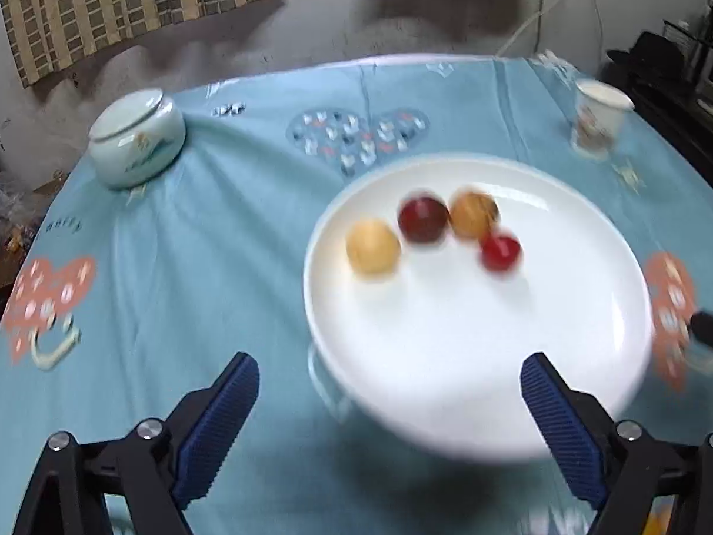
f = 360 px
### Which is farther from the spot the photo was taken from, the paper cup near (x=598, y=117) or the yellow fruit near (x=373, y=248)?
paper cup

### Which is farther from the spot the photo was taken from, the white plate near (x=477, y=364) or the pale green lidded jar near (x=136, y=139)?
pale green lidded jar

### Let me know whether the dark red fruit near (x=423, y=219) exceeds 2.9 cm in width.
Yes.

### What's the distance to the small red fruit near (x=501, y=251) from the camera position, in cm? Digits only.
25.6

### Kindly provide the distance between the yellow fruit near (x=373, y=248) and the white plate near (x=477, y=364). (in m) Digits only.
0.106

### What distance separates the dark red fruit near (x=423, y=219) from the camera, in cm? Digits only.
26.7

